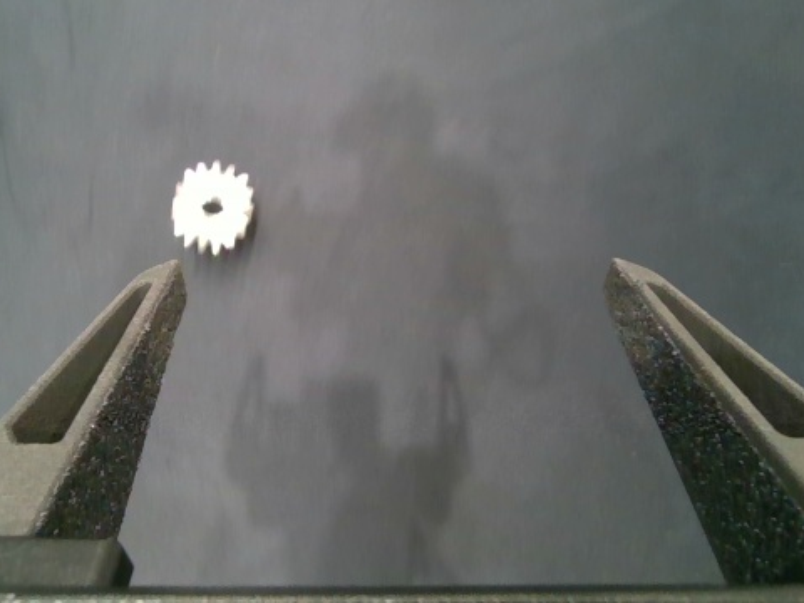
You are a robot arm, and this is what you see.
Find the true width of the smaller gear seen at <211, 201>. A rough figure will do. 0.04 meters
